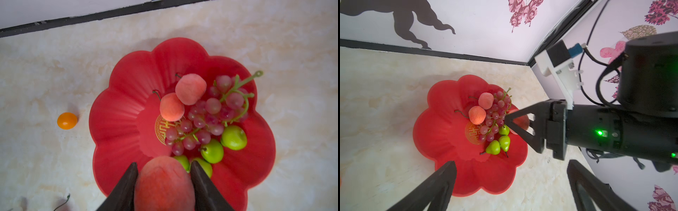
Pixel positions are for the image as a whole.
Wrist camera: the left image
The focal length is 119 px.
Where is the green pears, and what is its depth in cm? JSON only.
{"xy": [211, 151], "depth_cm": 16.2}
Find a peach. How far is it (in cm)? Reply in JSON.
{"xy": [165, 184], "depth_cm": 7.4}
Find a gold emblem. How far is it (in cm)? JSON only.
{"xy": [161, 128], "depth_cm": 21.6}
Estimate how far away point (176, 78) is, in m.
0.21
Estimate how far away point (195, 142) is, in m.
0.17
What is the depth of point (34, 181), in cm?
26.3
